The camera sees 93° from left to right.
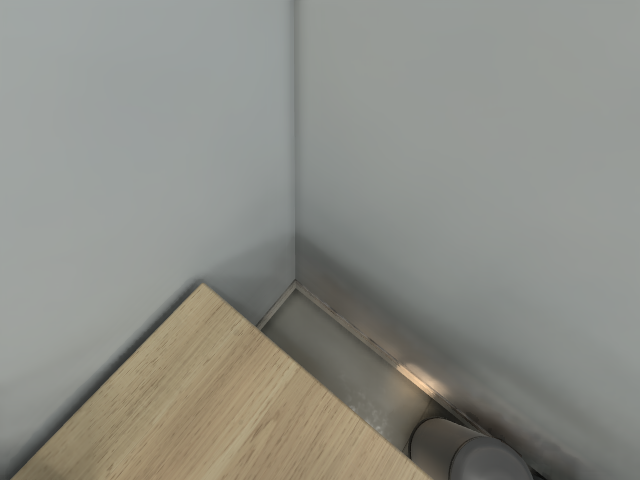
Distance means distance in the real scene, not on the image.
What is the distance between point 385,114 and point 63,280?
352mm

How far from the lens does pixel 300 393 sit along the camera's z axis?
0.430m

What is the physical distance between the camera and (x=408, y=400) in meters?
1.255

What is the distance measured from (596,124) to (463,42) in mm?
110

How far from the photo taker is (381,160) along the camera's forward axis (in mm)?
386

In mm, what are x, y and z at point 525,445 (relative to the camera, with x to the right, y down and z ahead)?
(642, 642, 948)

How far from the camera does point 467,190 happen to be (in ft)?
1.090

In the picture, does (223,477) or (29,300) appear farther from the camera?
(223,477)

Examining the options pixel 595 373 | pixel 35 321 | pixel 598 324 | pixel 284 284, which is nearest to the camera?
pixel 35 321

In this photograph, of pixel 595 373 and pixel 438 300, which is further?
pixel 438 300

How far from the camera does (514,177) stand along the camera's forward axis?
0.284 metres

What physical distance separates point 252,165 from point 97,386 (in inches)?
15.82

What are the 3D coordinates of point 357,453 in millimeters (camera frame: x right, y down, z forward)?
(50, 287, 408)

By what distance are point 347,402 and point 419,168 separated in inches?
45.46

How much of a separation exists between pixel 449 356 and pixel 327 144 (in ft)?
2.111

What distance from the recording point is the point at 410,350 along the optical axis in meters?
0.980

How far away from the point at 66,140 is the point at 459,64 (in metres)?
0.293

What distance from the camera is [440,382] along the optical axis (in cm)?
104.1

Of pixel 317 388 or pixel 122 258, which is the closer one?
pixel 122 258

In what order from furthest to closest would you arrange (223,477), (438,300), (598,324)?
(438,300) > (223,477) > (598,324)

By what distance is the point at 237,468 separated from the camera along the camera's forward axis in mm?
392

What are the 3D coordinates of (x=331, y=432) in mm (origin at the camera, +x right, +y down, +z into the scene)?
(16, 263, 415)

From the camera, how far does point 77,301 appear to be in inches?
12.09
